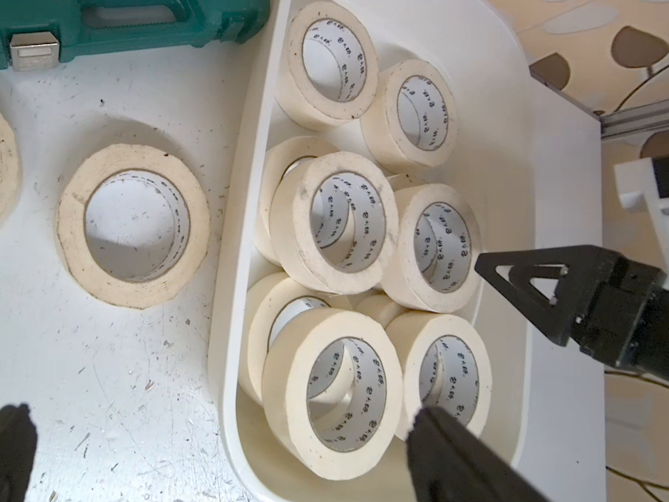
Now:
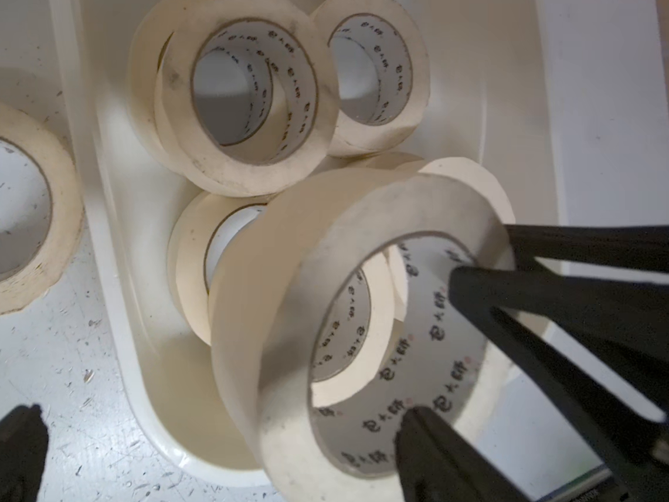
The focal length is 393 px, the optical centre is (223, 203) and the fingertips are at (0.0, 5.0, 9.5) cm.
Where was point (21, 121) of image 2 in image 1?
[188, 177]
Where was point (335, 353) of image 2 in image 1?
[348, 436]
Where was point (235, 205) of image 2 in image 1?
[302, 292]
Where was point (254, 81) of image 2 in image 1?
[331, 209]
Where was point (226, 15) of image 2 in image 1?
[343, 165]
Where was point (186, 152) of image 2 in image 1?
[297, 242]
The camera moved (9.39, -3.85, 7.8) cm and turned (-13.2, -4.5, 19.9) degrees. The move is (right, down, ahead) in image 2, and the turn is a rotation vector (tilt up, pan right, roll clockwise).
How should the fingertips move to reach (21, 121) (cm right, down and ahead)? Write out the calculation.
Same point in image 1: (188, 177)
Lens distortion: small
With the camera's turn undone = (188, 177) rotated by (13.2, 4.5, -19.9) degrees = (195, 94)
Disparity in x = 195 - 21 = 174 px
Pixels from centre = 195 - 223 = -28 px
Depth = (focal length * move right - pixels from centre * move ahead) / disparity = (393 * 9.39 - (-28) * 7.8) / 174 = (3690.27 - (-218.4)) / 174 = 3908.67 / 174 = 22.5 cm
Right of the camera: about -11.6 cm
Down from the camera: about -4.4 cm
Offset = (right, down, depth) - fingertips = (-11.6, -4.4, 22.5) - (0.0, 5.0, 9.5) = (-11.6, -9.4, 13.0) cm
Would the fingertips close on that exact spot? no
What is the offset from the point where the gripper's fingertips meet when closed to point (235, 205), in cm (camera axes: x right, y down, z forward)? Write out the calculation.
Same point in image 1: (302, 292)
Lens distortion: small
With the camera's turn undone = (302, 292) rotated by (13.2, 4.5, -19.9) degrees = (343, 165)
Disparity in x = 343 - 235 = 108 px
Pixels from centre = 343 - 223 = 120 px
Depth = (focal length * move right - pixels from centre * move ahead) / disparity = (393 * 9.39 - 120 * 7.8) / 108 = (3690.27 - 936) / 108 = 2754.27 / 108 = 25.5 cm
Right of the camera = (x - centre x) * depth / focal length = (235 - 223) * 25.5 / 393 = 0.8 cm
Down from the camera = (y - centre y) * depth / focal length = (205 - 203) * 25.5 / 393 = 0.1 cm
Offset = (right, down, depth) - fingertips = (0.8, 0.1, 25.5) - (0.0, 5.0, 9.5) = (0.8, -4.9, 16.0) cm
Would the fingertips close on that exact spot? no
